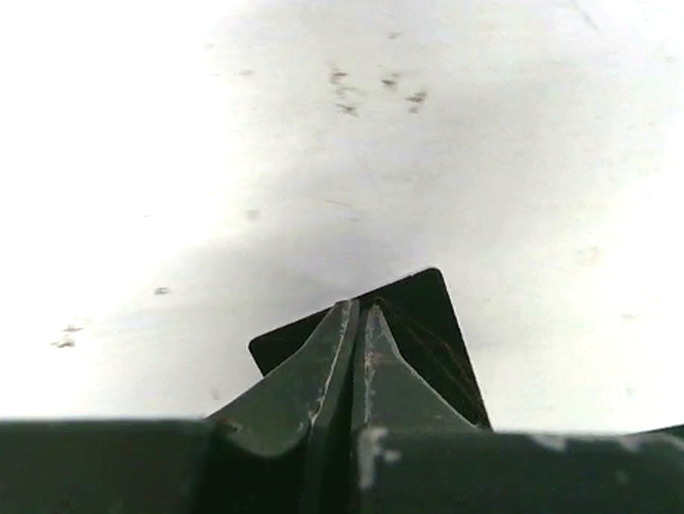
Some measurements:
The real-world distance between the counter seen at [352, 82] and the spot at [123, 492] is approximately 111mm.
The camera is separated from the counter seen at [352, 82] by 129mm.
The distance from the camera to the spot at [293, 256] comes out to 144mm.
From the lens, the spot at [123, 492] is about 32mm away.
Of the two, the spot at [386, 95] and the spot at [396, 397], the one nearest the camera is the spot at [396, 397].
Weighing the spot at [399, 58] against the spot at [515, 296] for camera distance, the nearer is the spot at [399, 58].
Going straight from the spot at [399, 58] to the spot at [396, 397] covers 77mm.
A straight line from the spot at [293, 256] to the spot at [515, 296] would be 62mm long.
